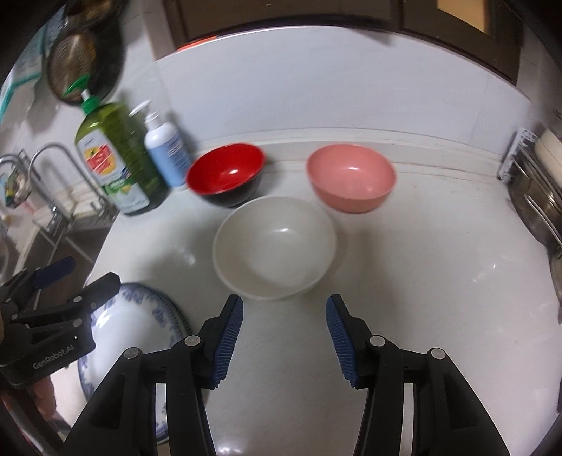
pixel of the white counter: <403, 281>
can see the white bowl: 1
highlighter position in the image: Not in frame
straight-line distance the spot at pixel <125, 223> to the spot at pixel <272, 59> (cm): 38.2
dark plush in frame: 0
